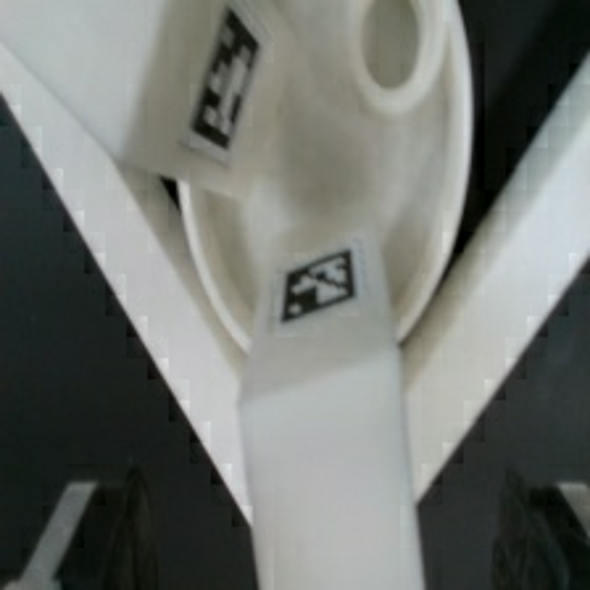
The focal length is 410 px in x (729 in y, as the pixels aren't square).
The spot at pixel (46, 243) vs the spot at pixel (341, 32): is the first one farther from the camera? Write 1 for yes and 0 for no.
1
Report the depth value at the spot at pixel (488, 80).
161 millimeters.
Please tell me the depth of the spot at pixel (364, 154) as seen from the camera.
160 millimeters.
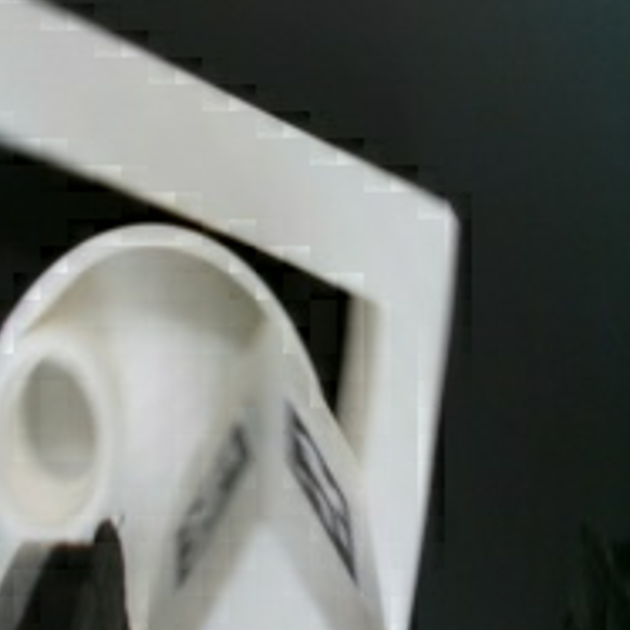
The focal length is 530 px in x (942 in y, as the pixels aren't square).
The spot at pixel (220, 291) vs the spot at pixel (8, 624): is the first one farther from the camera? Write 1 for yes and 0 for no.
1
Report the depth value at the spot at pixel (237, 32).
166 millimeters.
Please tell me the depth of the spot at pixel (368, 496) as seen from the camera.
151 millimeters.
